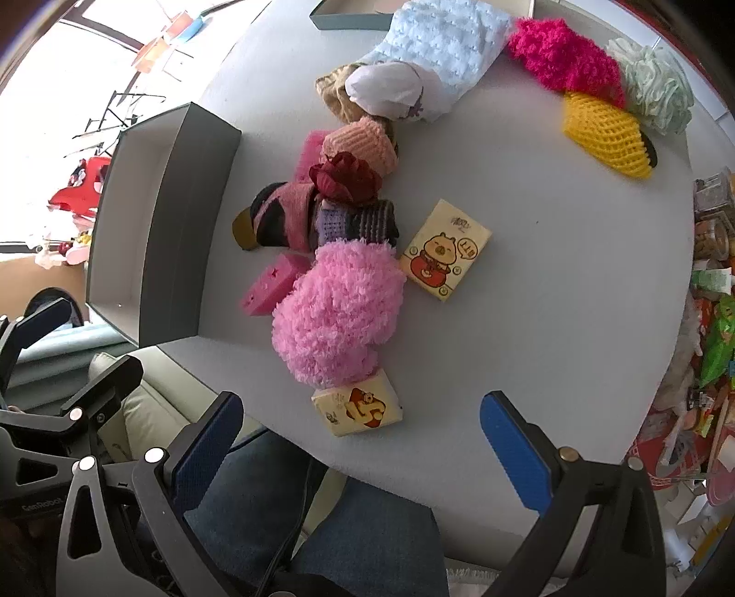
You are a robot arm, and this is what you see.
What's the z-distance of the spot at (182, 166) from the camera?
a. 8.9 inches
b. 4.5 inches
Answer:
a.
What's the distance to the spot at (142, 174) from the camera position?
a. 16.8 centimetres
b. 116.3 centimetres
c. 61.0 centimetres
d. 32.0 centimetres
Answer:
d.
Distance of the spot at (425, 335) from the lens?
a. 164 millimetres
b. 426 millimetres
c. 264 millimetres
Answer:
c.
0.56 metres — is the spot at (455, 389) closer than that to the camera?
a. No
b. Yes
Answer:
b.
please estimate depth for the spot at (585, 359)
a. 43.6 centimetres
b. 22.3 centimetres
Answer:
b.
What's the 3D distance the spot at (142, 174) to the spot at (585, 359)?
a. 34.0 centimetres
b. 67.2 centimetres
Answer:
b.
